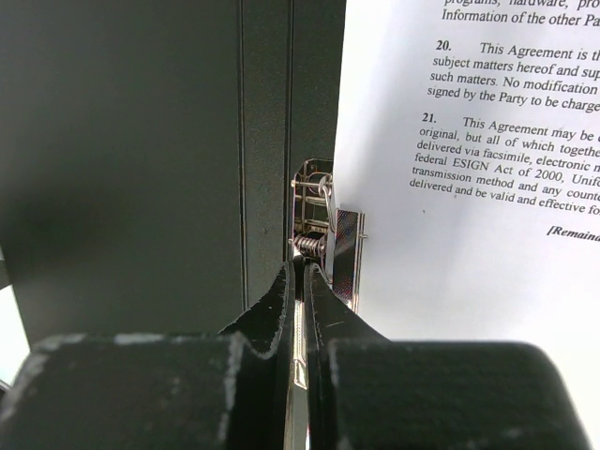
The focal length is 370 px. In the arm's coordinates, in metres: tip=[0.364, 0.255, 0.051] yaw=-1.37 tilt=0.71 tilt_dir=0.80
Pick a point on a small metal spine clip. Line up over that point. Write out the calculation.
Small metal spine clip: pixel (317, 233)
Spot straight below the gripper: (314, 258)
Gap right in the image ≈ 0.006 m
Gap up in the image ≈ 0.016 m
Image right, in the arm's axes = (cos(yaw), sin(yaw)) = (cos(-1.37), sin(-1.37)) = (0.199, -0.980)
Image up, in the arm's axes = (-sin(yaw), cos(yaw)) = (0.980, 0.199)
Move = gap right × image right + gap up × image up = 0.006 × (0.199, -0.980) + 0.016 × (0.980, 0.199) = (0.017, -0.003) m
New position = tip + move = (0.364, 0.255) + (0.017, -0.003) = (0.381, 0.252) m
Distance to move = √(0.017² + (-0.003)²) = 0.017 m
Lined up to begin with (within 0.02 m)? 0.017 < 0.02, so yes
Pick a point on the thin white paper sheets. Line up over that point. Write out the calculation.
Thin white paper sheets: pixel (469, 281)
Spot straight below the gripper: (314, 258)
Gap right in the image ≈ 0.063 m
Gap up in the image ≈ 0.002 m
Image right, in the arm's axes = (cos(yaw), sin(yaw)) = (cos(-1.37), sin(-1.37)) = (0.199, -0.980)
Image up, in the arm's axes = (-sin(yaw), cos(yaw)) = (0.980, 0.199)
Move = gap right × image right + gap up × image up = 0.063 × (0.199, -0.980) + 0.002 × (0.980, 0.199) = (0.014, -0.061) m
New position = tip + move = (0.364, 0.255) + (0.014, -0.061) = (0.378, 0.194) m
Distance to move = √(0.014² + (-0.061)²) = 0.063 m
Lined up to begin with (within 0.02 m)? 0.063 ≥ 0.02, so no
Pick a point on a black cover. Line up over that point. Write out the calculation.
Black cover: pixel (122, 159)
Spot straight below the gripper: (314, 258)
Gap right in the image ≈ -0.109 m
Gap up in the image ≈ 0.038 m
Image right, in the arm's axes = (cos(yaw), sin(yaw)) = (cos(-1.37), sin(-1.37)) = (0.199, -0.980)
Image up, in the arm's axes = (-sin(yaw), cos(yaw)) = (0.980, 0.199)
Move = gap right × image right + gap up × image up = -0.109 × (0.199, -0.980) + 0.038 × (0.980, 0.199) = (0.016, 0.114) m
New position = tip + move = (0.364, 0.255) + (0.016, 0.114) = (0.380, 0.369) m
Distance to move = √(0.016² + 0.114²) = 0.115 m
Lined up to begin with (within 0.02 m)? 0.115 ≥ 0.02, so no
